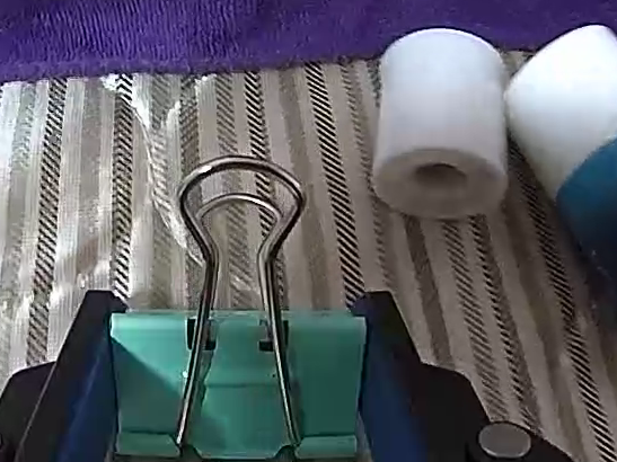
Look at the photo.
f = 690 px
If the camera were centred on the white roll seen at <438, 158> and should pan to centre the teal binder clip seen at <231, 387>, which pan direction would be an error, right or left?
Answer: Right.
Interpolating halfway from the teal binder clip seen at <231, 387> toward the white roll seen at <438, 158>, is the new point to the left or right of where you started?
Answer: Right.
